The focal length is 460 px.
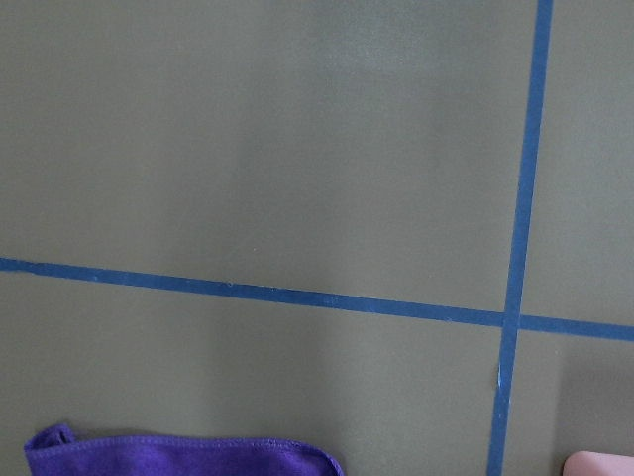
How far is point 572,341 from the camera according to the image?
0.304 meters

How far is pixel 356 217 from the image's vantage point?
1.031 feet

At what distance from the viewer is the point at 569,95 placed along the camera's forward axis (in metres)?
0.304

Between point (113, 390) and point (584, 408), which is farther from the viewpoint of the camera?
point (113, 390)

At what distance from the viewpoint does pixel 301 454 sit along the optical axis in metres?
0.312

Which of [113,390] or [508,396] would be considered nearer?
[508,396]

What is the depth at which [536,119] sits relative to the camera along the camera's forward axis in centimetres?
30.5

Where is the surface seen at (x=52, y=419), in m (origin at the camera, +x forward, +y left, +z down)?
(0.331, 0.192, 0.133)

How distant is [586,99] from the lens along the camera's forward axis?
0.303 m

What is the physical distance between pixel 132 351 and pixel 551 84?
0.342 metres

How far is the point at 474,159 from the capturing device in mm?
308

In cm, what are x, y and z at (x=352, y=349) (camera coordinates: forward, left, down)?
(31.5, -2.3, 7.8)

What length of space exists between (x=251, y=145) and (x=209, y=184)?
40 millimetres

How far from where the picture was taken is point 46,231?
330 millimetres

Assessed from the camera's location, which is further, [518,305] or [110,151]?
[110,151]

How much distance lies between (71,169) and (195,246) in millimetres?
106

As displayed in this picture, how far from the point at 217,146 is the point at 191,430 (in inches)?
7.92

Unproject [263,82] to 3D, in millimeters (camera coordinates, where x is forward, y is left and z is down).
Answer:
(318, 38, -107)

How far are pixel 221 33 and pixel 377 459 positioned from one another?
314 mm

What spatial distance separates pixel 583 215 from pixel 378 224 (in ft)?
0.444

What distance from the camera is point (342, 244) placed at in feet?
1.034
